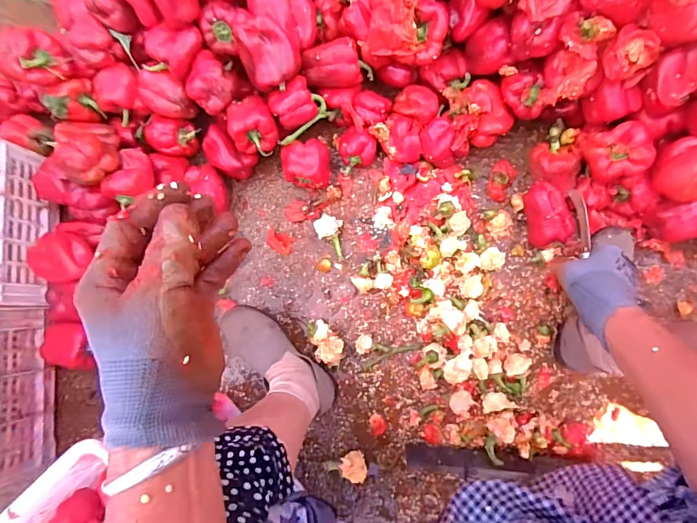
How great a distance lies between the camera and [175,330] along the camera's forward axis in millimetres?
226

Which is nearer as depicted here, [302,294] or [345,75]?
[345,75]

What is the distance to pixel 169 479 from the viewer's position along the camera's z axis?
0.750 ft

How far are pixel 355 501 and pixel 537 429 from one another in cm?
33.9

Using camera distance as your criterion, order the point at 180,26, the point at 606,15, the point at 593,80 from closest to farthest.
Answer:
1. the point at 606,15
2. the point at 593,80
3. the point at 180,26

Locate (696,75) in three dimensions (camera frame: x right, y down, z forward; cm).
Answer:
(48.0, -25.5, 51.0)

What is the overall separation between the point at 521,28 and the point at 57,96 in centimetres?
76.4

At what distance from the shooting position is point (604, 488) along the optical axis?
38.0cm

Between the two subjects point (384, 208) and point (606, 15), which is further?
point (384, 208)

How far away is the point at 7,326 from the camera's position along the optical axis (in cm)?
72.1

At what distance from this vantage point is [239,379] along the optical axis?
75.9 cm

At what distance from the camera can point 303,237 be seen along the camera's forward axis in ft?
2.49

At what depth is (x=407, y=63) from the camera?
63.4 centimetres

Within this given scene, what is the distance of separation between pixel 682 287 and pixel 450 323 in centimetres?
41.7

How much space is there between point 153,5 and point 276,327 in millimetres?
534

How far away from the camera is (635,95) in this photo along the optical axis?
560mm

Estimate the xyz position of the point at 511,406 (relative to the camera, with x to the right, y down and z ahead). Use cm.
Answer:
(27.7, 24.5, 65.0)

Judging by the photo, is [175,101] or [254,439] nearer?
[254,439]

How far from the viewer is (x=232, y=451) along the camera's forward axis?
0.37m

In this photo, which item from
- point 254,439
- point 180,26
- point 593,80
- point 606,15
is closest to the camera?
point 254,439

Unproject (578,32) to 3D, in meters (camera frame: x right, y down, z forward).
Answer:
(0.326, -0.323, 0.538)

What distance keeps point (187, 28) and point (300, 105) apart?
20.5 centimetres

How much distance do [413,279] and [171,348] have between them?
1.710 ft
